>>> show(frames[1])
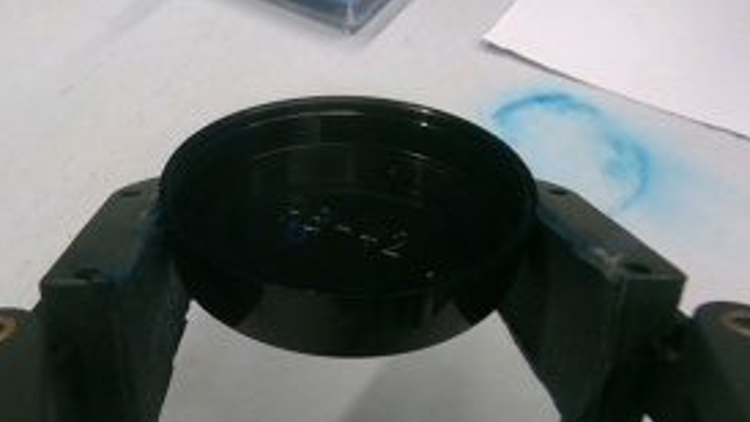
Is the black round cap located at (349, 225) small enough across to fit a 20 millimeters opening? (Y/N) N
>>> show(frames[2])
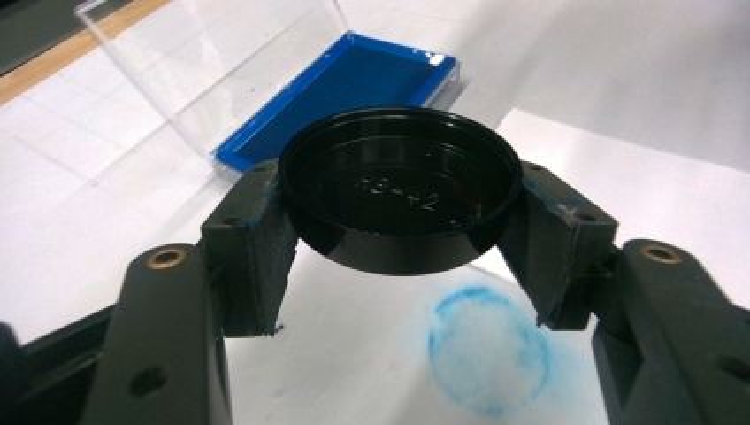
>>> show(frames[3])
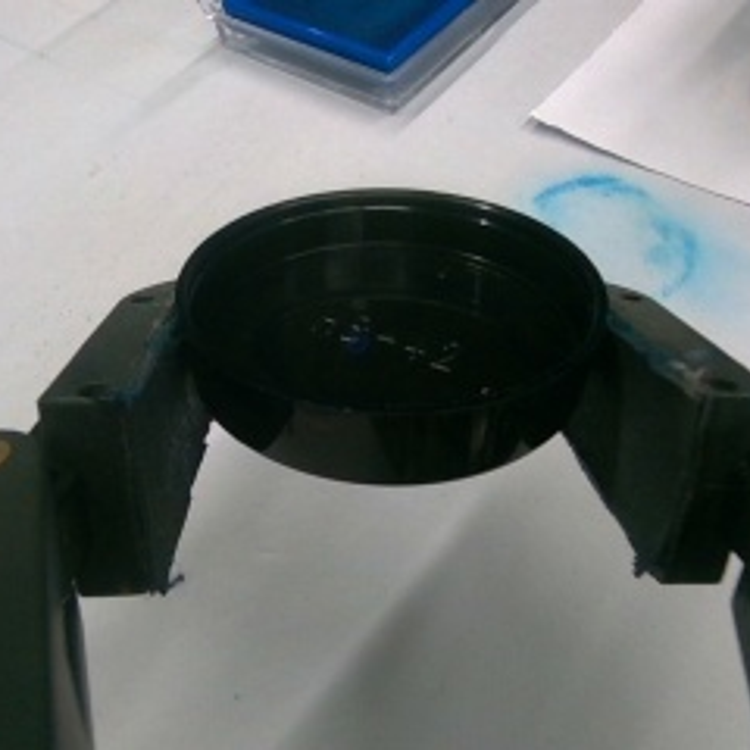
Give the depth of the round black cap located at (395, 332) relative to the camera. approximately 95 millimeters
